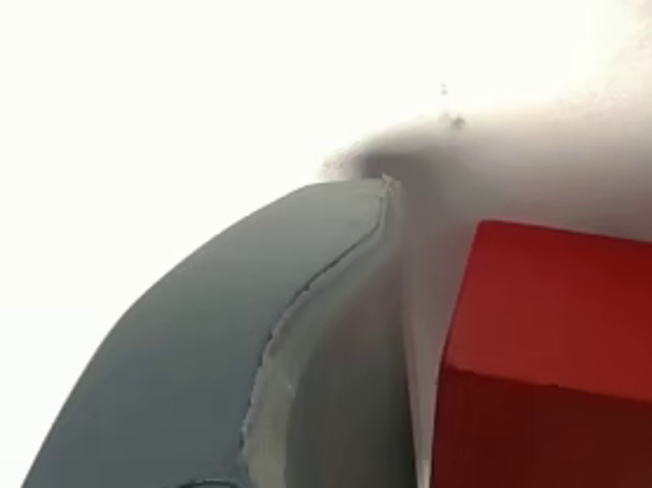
Pixel (148, 59) is at a depth of 14.9 centimeters.
The real-world distance between pixel (575, 273) and pixel (512, 200) is approximately 1.7 centimeters.
Given pixel (512, 200) and pixel (521, 475), the farther one from the lens is pixel (512, 200).
Looking at pixel (167, 71) and pixel (646, 38), the one further back is pixel (167, 71).
Straight-line distance, pixel (646, 38) to pixel (167, 71): 7.3 centimeters.
